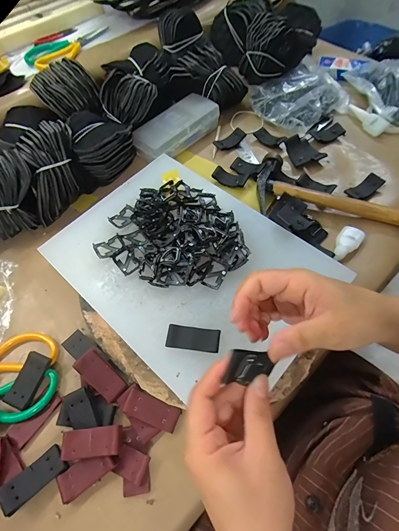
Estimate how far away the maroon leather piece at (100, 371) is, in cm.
34.1
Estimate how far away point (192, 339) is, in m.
0.337
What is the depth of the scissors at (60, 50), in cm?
59.4
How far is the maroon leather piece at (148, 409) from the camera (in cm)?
32.8
